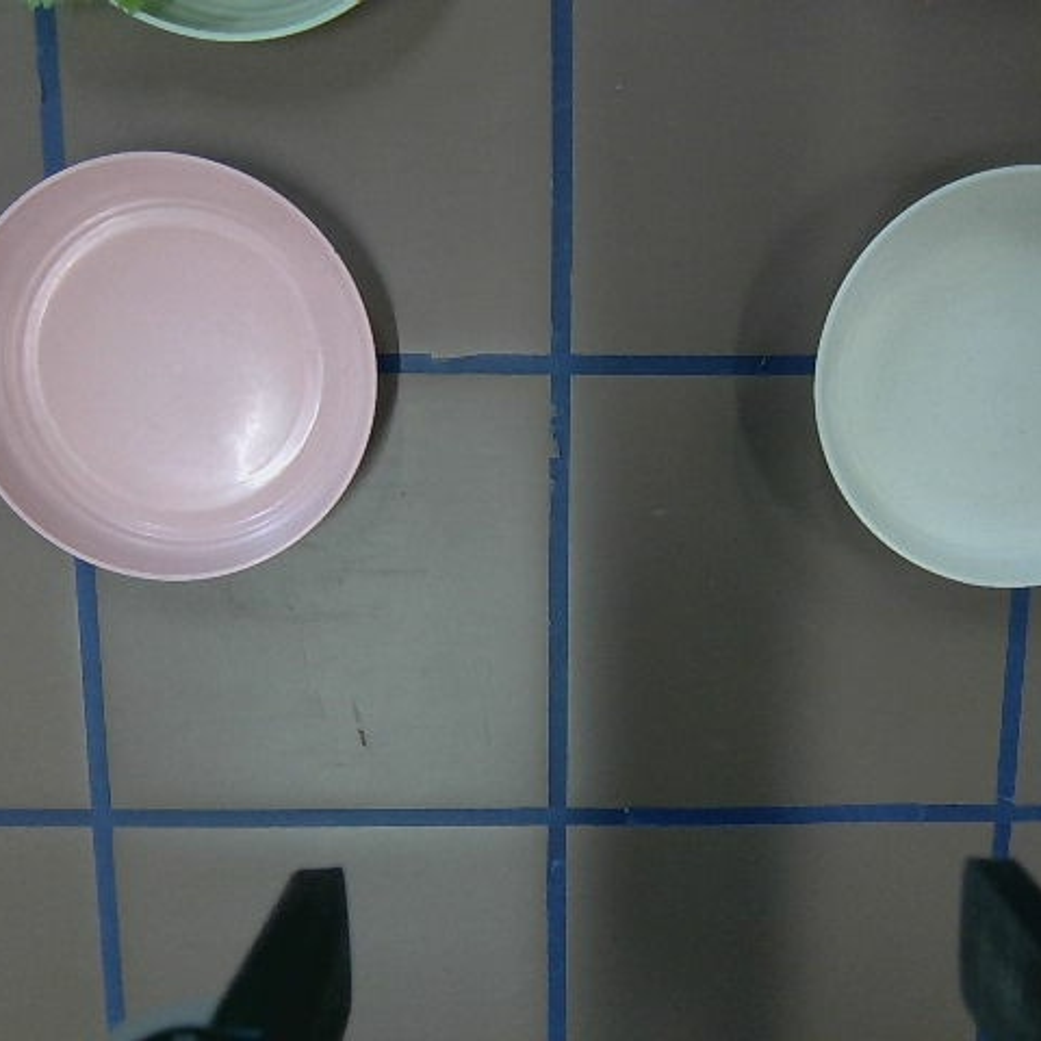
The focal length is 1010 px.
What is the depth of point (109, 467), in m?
0.502
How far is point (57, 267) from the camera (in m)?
0.483
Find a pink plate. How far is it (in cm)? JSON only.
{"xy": [165, 356], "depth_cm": 49.5}
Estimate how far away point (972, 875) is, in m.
0.143
